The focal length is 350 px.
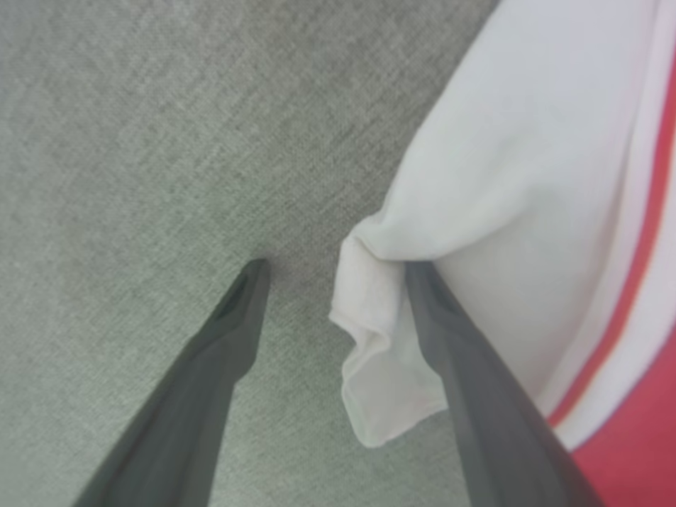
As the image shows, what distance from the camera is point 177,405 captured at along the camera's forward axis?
0.206 feet

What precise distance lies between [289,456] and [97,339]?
76mm

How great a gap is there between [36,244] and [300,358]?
9.1cm

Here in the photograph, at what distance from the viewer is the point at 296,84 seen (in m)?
0.076

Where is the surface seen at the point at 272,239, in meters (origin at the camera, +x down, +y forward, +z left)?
(-0.004, 0.093, 0.017)

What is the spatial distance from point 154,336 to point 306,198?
0.069 meters

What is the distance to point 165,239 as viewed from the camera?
98 millimetres

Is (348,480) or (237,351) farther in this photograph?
(348,480)

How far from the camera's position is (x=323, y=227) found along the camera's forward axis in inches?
3.58

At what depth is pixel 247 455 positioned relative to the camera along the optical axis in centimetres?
12.5

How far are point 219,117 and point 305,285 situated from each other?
0.157ft

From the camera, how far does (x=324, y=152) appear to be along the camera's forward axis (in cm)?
8.2

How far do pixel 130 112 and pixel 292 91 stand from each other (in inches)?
1.72

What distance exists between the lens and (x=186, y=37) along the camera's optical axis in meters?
0.078

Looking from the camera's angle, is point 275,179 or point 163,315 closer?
point 275,179

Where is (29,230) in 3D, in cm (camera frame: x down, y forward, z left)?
(-0.7, 11.1, 9.7)

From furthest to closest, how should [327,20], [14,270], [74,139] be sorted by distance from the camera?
[14,270], [74,139], [327,20]

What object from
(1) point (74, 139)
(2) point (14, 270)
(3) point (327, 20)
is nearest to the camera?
(3) point (327, 20)

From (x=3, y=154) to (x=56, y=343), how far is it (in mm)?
66

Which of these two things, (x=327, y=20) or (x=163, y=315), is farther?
(x=163, y=315)

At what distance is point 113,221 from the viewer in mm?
101

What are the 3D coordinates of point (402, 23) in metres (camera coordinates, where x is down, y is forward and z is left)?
(-0.048, 0.070, -0.013)

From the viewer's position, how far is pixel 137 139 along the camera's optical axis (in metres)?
0.090
